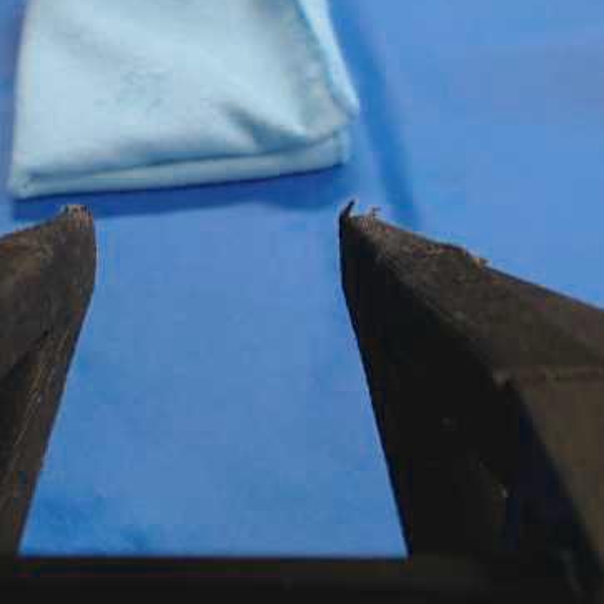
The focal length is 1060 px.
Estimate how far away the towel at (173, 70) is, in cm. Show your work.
Actual size ≈ 14.3 cm
Edge pixels: (18, 82), (341, 59)
Apparent size = √((341 - 18)² + (82 - 59)²) = 324 px
Distance = focal length × actual size / apparent size = 1060 × 14.3 / 324 = 46.8 cm
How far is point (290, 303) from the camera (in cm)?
39.3
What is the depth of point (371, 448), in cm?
34.7
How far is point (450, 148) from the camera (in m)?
0.450
